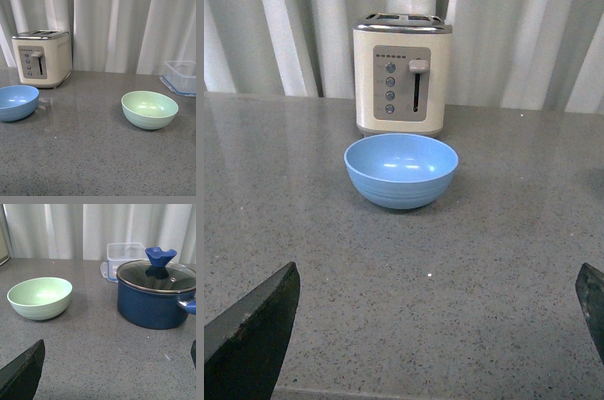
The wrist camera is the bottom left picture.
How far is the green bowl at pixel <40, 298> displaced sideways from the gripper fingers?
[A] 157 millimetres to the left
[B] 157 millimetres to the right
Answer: [A]
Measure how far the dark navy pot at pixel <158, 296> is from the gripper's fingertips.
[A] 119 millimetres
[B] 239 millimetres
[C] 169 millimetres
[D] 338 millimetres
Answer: [B]
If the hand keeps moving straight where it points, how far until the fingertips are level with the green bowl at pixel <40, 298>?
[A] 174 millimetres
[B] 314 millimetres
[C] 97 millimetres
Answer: [B]
